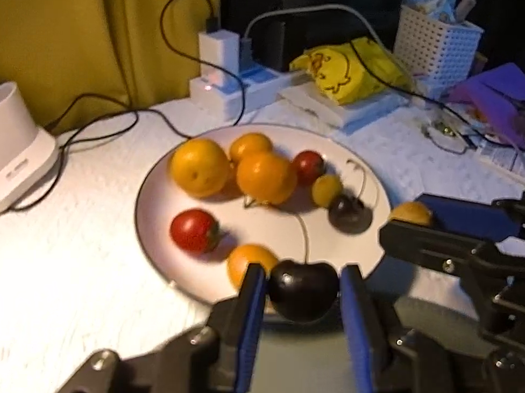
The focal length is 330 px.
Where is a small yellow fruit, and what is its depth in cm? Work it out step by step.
Location: (328, 188)
Endpoints: (314, 202), (337, 176)
Apparent size = √((337 − 314)² + (202 − 176)²) = 35 px
Physical size ≈ 2.6 cm
Distance = focal length × physical size / apparent size = 330 × 2.6 / 35 = 24.5 cm
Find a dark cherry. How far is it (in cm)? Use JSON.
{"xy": [304, 290], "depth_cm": 11.5}
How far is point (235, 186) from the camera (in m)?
0.26
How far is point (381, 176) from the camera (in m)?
0.30
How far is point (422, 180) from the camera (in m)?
0.30
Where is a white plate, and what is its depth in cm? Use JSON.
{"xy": [199, 276], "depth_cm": 19.3}
